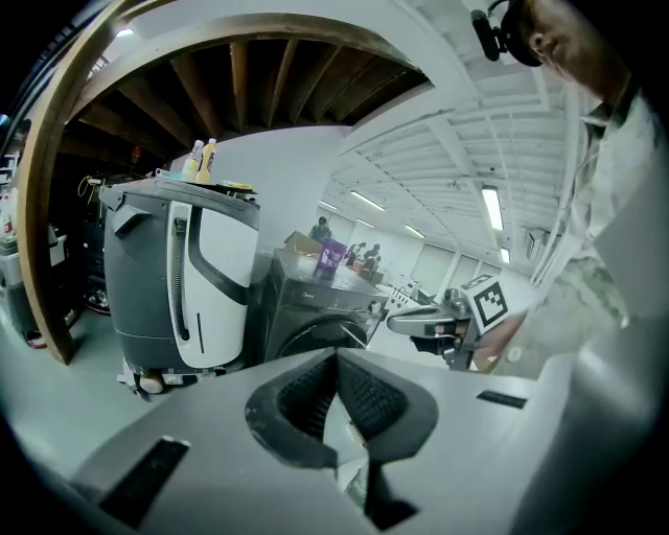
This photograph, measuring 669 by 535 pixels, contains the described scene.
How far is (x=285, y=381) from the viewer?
68mm

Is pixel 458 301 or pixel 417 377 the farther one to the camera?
pixel 458 301

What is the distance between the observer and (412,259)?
640.0 cm

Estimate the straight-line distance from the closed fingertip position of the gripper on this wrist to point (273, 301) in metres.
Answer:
0.640

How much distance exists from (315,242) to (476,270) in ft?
19.741

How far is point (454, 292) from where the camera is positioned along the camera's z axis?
0.749 feet

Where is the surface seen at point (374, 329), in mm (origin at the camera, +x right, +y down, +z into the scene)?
(245, 357, 883)

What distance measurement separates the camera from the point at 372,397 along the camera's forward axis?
7.1 centimetres

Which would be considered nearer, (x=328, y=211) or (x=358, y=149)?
(x=358, y=149)

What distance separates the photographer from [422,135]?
143.1 cm

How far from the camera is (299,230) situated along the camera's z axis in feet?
6.395

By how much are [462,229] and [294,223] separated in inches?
174.28

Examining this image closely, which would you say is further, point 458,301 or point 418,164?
point 418,164

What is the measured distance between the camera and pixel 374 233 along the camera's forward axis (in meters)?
6.728

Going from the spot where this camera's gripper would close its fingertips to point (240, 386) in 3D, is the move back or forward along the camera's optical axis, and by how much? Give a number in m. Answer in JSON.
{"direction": "back", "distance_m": 0.051}

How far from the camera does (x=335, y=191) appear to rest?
4.931 meters

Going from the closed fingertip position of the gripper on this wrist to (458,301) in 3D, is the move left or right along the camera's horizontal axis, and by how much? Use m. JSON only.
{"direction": "right", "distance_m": 0.184}

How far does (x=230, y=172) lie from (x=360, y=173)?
115.21 inches

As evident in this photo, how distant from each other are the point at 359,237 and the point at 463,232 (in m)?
3.879

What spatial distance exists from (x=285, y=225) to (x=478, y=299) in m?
1.912

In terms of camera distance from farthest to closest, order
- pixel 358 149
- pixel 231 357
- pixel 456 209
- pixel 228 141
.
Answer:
pixel 456 209
pixel 358 149
pixel 228 141
pixel 231 357

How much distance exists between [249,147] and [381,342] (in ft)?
9.771

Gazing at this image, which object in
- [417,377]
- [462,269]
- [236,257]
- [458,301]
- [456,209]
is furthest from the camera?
[462,269]

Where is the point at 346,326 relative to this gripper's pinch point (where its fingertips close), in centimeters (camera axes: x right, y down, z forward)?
(5.6, 22.3, 62.5)

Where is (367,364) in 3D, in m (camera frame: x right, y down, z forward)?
(0.020, 0.056, 0.085)

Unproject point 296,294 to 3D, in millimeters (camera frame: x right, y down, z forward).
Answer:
(-146, 97, 609)

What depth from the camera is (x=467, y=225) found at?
10.420 feet
